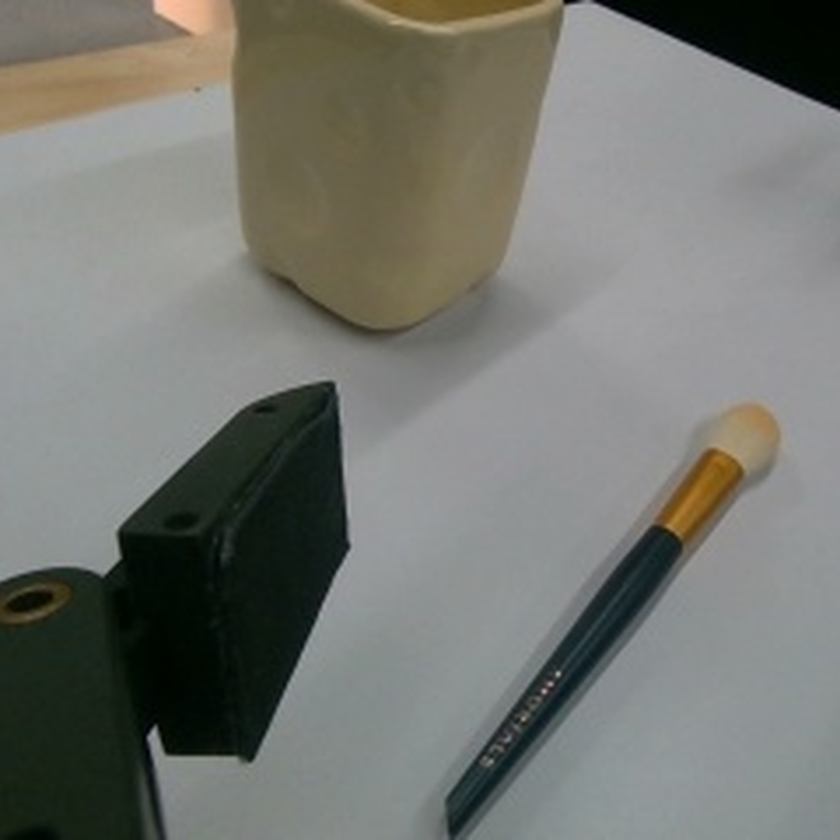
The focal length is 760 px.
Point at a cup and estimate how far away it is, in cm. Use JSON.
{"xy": [390, 89], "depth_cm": 20.9}
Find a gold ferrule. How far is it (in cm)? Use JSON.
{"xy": [712, 481], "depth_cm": 24.7}
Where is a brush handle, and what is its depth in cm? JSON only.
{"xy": [635, 582], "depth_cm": 21.1}
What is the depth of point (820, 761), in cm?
19.7
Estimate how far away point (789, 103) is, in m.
0.567
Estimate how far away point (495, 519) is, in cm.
22.9
